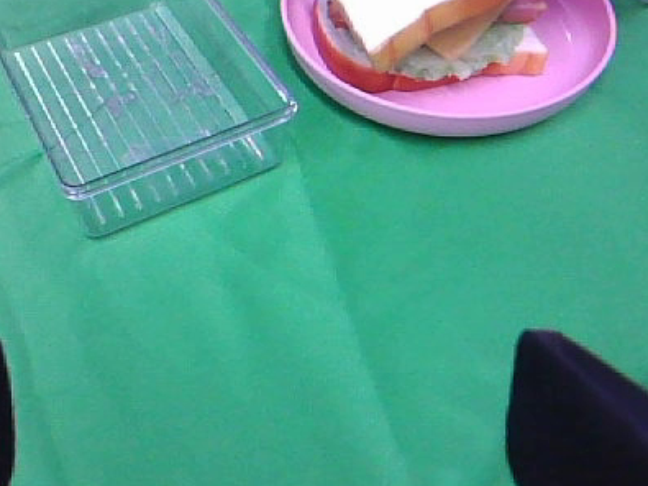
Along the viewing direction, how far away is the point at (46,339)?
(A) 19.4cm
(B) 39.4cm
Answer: B
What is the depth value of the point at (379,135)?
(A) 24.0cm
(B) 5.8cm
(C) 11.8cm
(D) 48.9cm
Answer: D
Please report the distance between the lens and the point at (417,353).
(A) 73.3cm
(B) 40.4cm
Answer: B
